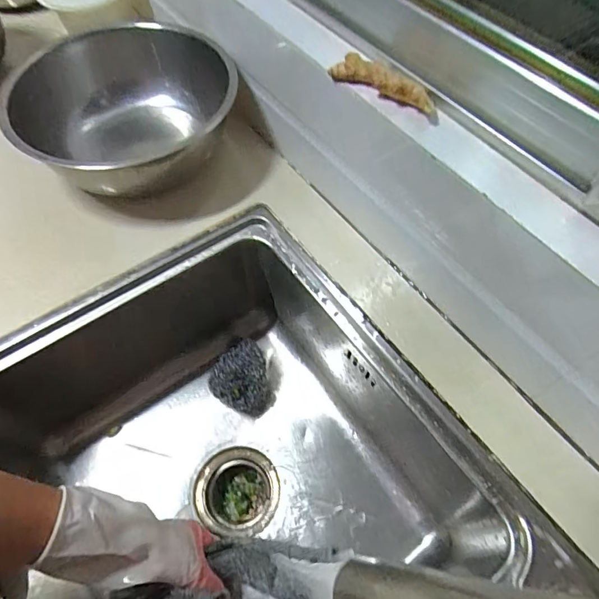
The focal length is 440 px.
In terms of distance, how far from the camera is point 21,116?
0.57 m

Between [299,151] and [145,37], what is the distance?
0.28m

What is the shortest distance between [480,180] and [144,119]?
517 millimetres

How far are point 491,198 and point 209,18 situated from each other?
53.3 cm

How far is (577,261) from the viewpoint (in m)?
0.32

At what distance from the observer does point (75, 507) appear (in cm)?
37.6

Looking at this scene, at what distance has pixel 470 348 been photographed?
18.48 inches

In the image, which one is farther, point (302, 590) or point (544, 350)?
point (302, 590)

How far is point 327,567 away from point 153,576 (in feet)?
0.68

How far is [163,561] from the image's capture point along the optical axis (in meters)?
0.43

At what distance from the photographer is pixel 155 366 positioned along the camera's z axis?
631mm

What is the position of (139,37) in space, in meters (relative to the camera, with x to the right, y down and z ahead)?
(-0.227, -0.372, 0.623)

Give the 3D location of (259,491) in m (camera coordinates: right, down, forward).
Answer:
(-0.057, 0.273, 0.624)

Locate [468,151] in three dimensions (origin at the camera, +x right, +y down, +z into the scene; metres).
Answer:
(0.142, -0.125, 0.370)

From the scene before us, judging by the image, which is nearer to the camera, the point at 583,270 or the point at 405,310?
the point at 583,270

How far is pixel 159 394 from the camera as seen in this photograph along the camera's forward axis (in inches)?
24.84

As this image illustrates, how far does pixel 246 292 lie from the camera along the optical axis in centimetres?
65.4

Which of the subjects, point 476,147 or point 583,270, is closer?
point 583,270

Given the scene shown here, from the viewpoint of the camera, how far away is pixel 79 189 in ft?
1.82

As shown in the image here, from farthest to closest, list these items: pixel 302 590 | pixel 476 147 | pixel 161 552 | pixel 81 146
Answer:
pixel 81 146, pixel 302 590, pixel 161 552, pixel 476 147

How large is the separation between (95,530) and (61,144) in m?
0.49

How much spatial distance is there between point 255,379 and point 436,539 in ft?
0.99

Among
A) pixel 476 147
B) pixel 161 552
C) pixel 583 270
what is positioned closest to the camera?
pixel 583 270
